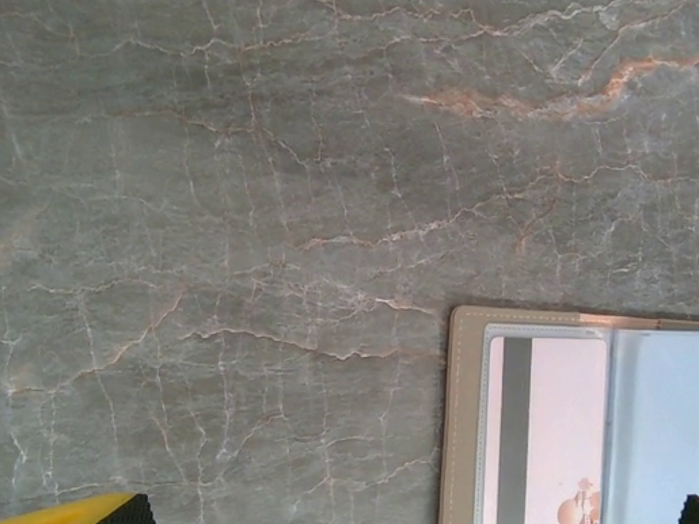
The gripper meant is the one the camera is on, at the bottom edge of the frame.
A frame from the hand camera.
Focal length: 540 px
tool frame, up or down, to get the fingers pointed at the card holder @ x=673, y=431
down
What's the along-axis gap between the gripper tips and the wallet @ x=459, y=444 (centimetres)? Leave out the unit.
10.2
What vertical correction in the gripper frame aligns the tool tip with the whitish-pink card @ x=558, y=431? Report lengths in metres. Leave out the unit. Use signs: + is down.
0.065
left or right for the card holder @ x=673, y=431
right
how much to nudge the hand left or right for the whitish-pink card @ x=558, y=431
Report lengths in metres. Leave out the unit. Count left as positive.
-0.059
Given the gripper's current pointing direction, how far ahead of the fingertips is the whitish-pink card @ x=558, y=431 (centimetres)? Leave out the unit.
11.1
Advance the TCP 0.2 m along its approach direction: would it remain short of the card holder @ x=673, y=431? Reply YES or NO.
NO
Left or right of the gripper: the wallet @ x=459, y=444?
right
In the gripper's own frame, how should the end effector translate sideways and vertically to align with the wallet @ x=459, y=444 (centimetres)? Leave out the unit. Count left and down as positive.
(-1.7, 6.4)
